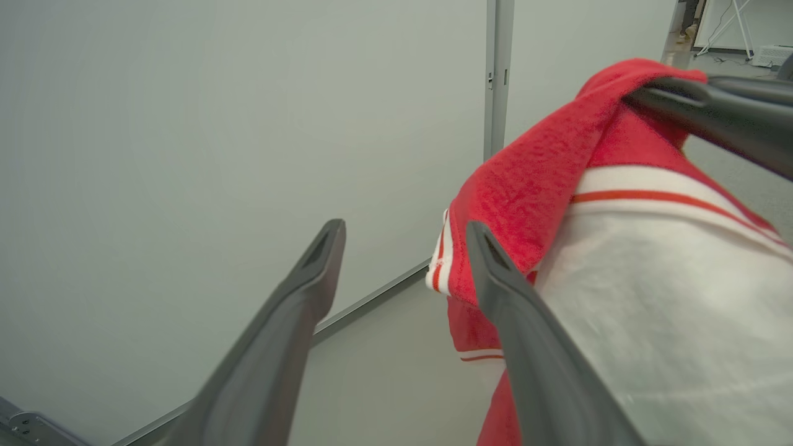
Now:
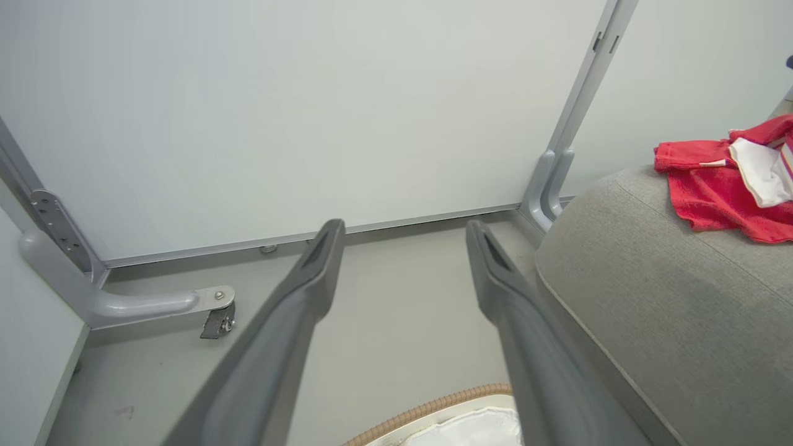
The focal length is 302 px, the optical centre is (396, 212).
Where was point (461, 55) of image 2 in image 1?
[385, 140]
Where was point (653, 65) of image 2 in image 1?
[550, 80]
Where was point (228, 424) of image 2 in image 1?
on the gripper
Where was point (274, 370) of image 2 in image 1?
on the gripper
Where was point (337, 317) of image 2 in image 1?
[356, 410]
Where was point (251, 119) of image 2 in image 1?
[214, 265]
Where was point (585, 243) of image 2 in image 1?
hidden
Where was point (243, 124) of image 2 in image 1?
[208, 273]
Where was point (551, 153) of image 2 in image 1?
hidden
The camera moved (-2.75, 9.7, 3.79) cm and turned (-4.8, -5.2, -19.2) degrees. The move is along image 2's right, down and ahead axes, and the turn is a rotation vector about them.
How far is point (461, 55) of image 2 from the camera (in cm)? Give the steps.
Match in image 1: (385, 140)
Lens distortion: small
Without the rotation = (385, 140) rotated by (4.8, 5.2, 19.2) degrees = (441, 118)
Disparity in y = 118 - 55 = 63 px
Pixels from centre = 118 - 212 = -94 px
Depth = (focal length × move down - pixels from centre × move ahead) / disparity = (302 × 9.7 - (-94) × 3.79) / 63 = (2929.4 - (-356.26)) / 63 = 3285.66 / 63 = 52.2 cm
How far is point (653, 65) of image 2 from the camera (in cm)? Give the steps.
Match in image 1: (550, 80)
Lens distortion: too large to triangulate
Depth ≈ 68.5 cm
